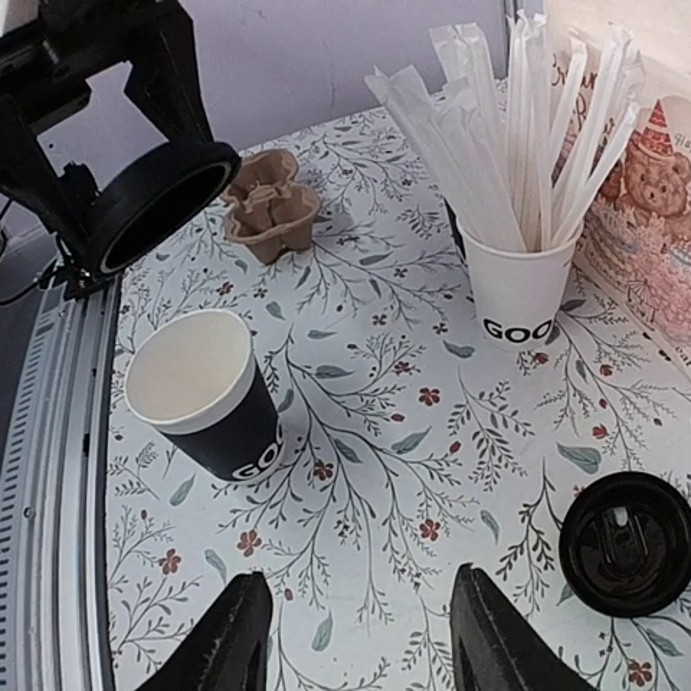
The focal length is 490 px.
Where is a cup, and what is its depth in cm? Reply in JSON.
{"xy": [196, 387], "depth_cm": 29.0}
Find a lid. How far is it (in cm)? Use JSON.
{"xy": [628, 539], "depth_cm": 25.2}
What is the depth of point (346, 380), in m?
0.390
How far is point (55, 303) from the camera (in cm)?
56.9
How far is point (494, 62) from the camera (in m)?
0.800
